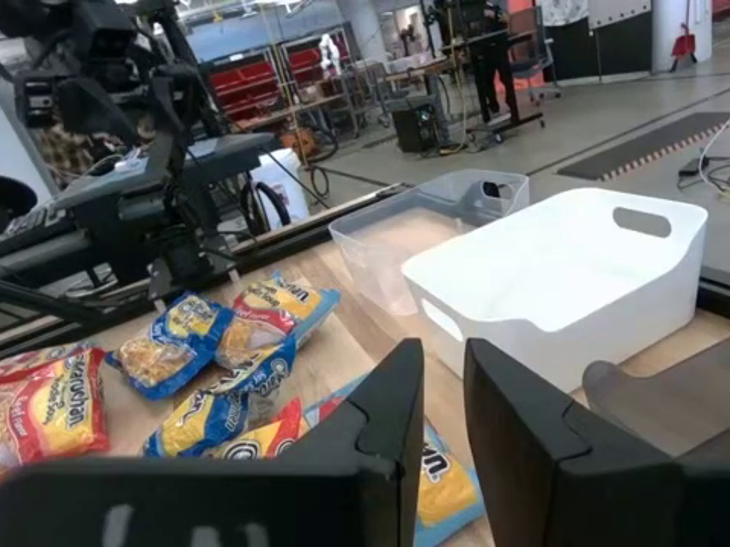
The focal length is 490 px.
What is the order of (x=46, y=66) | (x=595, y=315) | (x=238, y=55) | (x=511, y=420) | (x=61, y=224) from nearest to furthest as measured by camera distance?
1. (x=511, y=420)
2. (x=595, y=315)
3. (x=46, y=66)
4. (x=61, y=224)
5. (x=238, y=55)

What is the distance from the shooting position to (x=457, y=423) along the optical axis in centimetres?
33.3

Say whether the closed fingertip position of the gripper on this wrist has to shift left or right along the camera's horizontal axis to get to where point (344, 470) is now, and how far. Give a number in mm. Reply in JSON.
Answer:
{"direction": "left", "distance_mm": 20}

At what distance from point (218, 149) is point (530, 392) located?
4.143ft

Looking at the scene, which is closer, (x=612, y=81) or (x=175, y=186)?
(x=175, y=186)

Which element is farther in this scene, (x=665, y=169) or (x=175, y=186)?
(x=665, y=169)

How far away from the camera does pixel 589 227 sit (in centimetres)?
45.6

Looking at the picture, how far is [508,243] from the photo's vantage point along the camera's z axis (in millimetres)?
448

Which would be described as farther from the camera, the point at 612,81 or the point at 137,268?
the point at 612,81

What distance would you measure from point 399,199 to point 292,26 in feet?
15.965

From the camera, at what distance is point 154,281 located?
2.443 ft

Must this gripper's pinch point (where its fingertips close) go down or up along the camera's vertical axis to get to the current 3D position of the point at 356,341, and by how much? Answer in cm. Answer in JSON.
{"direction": "down", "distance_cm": 4.6}

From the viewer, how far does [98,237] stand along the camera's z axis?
1.034m

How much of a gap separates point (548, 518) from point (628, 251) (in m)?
0.432

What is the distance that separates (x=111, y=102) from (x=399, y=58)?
489.9 cm

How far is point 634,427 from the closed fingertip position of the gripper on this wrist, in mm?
229

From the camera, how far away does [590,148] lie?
3.535 metres

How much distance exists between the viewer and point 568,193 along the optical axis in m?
0.447

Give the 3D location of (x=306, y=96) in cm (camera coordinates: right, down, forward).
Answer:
(-58.9, -181.1, 508.0)

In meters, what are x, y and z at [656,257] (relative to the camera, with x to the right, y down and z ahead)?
(0.251, -0.014, 0.403)

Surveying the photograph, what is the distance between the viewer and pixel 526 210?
0.444 m

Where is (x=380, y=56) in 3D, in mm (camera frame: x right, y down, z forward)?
(173, -2247, 5093)

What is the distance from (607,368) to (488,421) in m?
0.280

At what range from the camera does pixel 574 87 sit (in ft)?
17.365

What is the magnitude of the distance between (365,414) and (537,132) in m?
4.667

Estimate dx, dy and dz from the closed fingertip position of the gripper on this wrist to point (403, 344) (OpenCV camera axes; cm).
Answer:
(-1.1, -0.5, -0.8)

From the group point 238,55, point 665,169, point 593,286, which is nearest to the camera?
point 593,286
